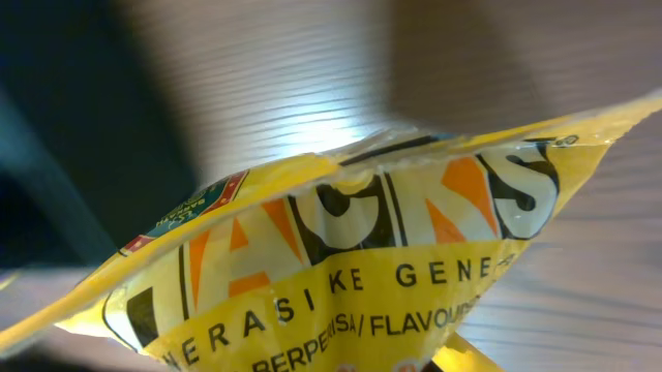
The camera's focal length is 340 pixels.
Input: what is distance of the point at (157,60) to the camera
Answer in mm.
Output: ~185 mm
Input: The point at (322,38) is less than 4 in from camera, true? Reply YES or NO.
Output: NO
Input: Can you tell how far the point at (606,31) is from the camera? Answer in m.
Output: ~0.132 m
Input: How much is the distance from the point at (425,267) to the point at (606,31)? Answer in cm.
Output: ~13.8 cm
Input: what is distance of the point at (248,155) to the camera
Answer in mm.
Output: ~206 mm
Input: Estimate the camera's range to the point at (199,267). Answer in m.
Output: ~0.062 m
